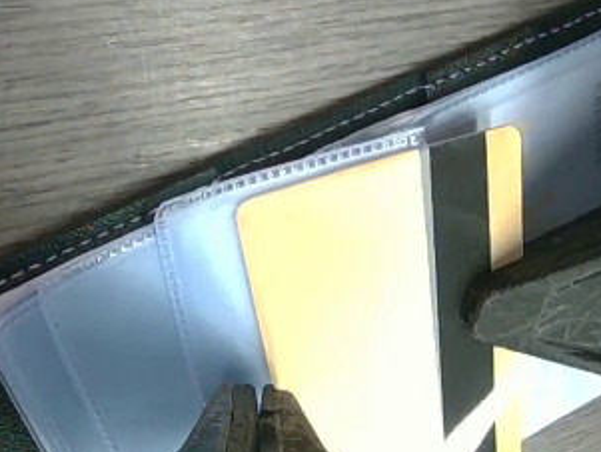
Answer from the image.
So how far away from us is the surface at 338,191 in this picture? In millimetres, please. It's about 141 mm away.
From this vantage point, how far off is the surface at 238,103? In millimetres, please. Maybe 134 mm.
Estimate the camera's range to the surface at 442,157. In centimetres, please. Approximately 14.7 cm.
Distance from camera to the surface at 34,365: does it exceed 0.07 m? yes
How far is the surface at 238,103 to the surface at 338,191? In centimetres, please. About 2.3 cm.
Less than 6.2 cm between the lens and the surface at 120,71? no
